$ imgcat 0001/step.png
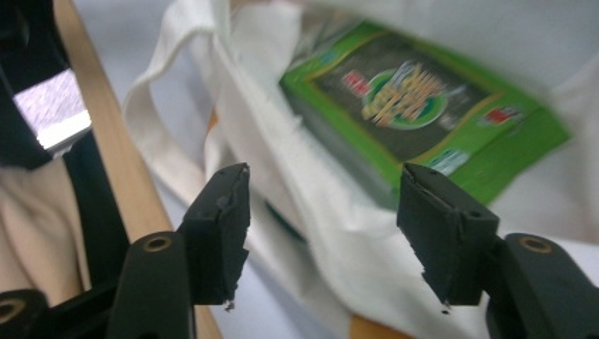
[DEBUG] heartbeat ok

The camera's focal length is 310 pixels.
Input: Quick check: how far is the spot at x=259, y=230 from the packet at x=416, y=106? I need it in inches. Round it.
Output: Roughly 5 in.
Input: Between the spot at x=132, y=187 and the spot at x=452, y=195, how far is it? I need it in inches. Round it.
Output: Somewhere around 9 in.
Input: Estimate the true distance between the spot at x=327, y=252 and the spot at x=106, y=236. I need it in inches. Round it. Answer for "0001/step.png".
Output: I get 9 in.
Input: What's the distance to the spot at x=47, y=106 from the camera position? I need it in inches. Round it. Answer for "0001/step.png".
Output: Its depth is about 47 in.
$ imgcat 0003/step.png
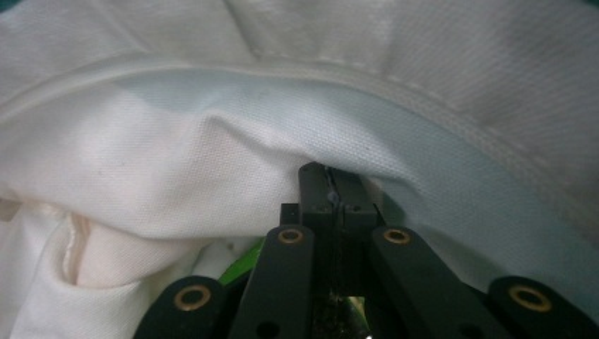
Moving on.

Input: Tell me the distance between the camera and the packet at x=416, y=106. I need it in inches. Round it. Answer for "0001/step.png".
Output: Somewhere near 8 in.
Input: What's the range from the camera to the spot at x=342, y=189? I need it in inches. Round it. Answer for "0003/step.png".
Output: Depth: 3 in.
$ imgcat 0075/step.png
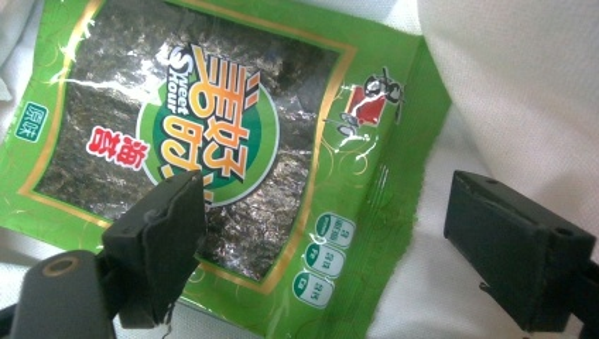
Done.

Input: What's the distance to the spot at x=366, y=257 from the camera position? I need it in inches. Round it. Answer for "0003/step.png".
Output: The depth is 3 in.
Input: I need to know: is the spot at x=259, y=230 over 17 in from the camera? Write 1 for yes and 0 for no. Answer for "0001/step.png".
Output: 0
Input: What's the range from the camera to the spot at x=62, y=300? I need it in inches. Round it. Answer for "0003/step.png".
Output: I'd say 4 in.
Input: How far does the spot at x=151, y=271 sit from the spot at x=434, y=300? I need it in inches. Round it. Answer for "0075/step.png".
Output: Somewhere around 4 in.
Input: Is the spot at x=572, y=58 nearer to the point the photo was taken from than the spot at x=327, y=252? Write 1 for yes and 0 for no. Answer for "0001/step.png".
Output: 0
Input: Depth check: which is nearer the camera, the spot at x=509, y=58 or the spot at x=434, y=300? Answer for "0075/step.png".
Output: The spot at x=509, y=58 is in front.
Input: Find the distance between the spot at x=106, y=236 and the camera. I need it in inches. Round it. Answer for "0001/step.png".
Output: That's 11 in.
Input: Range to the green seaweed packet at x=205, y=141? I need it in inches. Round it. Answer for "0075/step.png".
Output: Somewhere near 4 in.
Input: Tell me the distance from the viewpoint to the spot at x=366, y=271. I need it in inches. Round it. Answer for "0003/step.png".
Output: Roughly 3 in from the viewpoint.
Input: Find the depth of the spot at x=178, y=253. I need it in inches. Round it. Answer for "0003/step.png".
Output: About 4 in from the camera.
